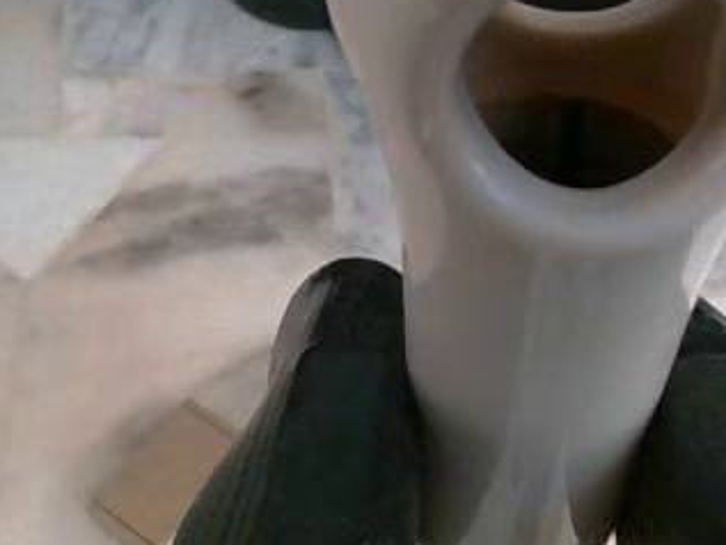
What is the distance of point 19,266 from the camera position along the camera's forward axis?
3.023ft

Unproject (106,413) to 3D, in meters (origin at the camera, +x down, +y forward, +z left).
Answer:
(0.125, 0.855, 0.225)

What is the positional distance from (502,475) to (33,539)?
797mm

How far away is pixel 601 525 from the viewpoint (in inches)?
3.10

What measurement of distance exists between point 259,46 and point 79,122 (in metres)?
0.22

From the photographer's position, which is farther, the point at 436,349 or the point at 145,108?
the point at 145,108

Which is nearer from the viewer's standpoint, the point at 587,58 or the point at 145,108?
the point at 587,58

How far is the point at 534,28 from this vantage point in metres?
0.06

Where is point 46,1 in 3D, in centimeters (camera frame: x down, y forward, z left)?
(-31.0, 109.3, 35.6)

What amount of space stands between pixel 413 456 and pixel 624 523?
0.02 m

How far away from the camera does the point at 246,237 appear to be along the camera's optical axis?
3.118 feet

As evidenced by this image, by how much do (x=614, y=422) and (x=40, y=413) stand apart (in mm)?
848

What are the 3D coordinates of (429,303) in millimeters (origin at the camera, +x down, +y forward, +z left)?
(2, 68, -5)

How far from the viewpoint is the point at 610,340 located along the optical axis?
6.1 cm

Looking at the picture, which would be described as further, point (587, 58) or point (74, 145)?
point (74, 145)

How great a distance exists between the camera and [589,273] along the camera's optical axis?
58 mm

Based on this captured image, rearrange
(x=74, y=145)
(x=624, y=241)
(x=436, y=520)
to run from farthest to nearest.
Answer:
(x=74, y=145)
(x=436, y=520)
(x=624, y=241)

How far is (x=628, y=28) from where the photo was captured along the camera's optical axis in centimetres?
6.1

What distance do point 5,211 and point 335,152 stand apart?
335 millimetres

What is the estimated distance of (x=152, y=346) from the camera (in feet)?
2.91

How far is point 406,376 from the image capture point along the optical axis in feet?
0.27

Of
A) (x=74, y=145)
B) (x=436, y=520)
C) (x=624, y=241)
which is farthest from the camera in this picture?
(x=74, y=145)

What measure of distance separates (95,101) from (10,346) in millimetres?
290
